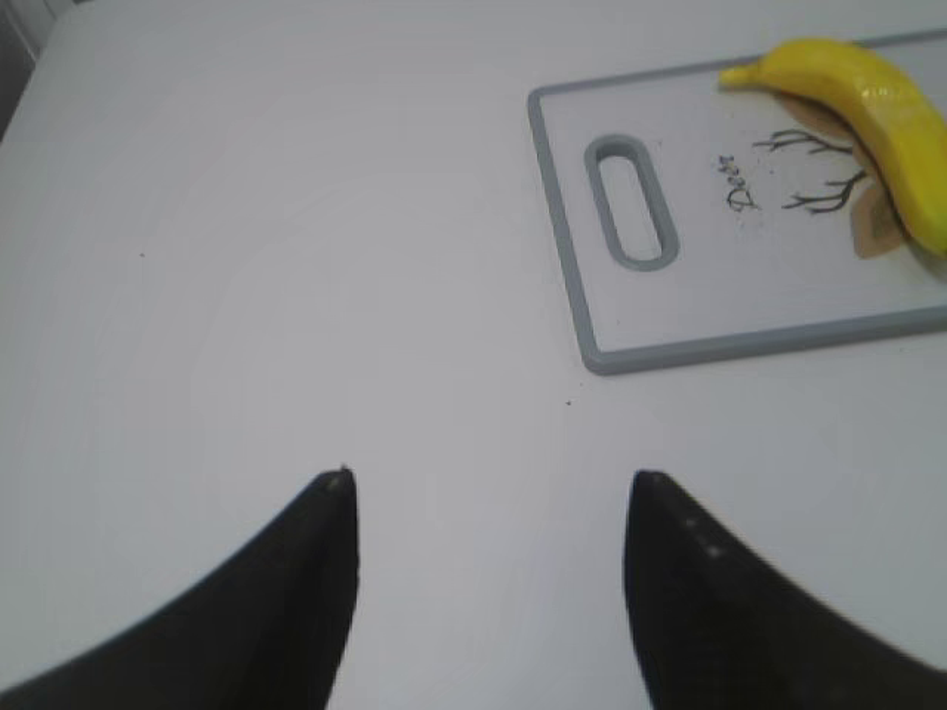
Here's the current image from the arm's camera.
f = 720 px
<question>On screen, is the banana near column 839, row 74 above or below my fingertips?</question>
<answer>above</answer>
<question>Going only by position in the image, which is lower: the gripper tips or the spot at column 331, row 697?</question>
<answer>the spot at column 331, row 697</answer>
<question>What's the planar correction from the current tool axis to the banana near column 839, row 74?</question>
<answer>right by 8.4 inches, up by 2.5 inches</answer>
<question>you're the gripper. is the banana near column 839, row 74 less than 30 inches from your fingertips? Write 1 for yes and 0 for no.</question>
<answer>1</answer>
